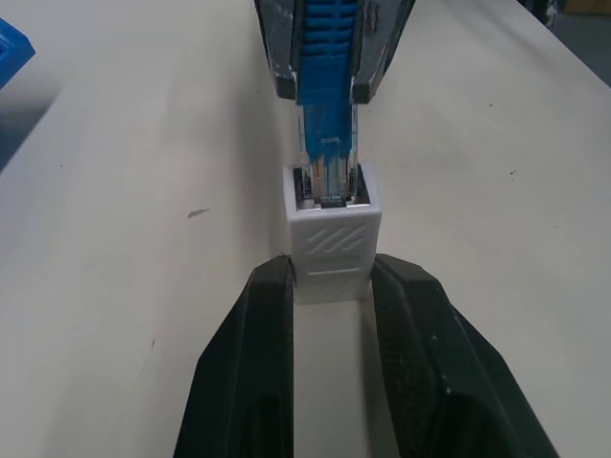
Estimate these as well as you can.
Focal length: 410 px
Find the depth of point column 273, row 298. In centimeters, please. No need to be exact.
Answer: 7 centimeters
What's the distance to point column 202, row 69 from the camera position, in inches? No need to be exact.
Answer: 8 inches
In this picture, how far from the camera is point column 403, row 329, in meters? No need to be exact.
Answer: 0.07 meters
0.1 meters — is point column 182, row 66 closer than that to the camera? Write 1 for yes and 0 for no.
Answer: 0
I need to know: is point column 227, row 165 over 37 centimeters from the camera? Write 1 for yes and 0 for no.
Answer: 0
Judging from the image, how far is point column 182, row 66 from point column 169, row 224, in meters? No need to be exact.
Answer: 0.10 meters
